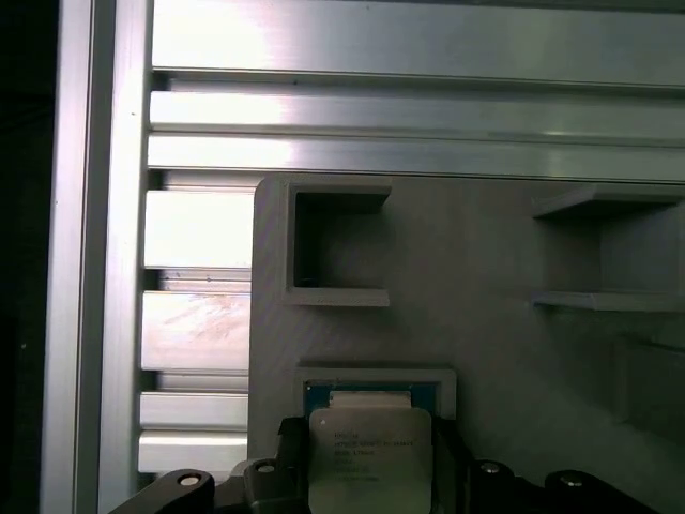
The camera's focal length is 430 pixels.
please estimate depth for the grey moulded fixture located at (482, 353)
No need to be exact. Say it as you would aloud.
sixteen centimetres
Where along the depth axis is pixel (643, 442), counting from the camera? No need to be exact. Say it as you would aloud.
sixteen centimetres
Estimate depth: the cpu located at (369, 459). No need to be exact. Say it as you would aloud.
fourteen centimetres
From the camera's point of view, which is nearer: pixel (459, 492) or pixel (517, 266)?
pixel (459, 492)
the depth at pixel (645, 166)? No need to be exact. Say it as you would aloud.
seventeen centimetres
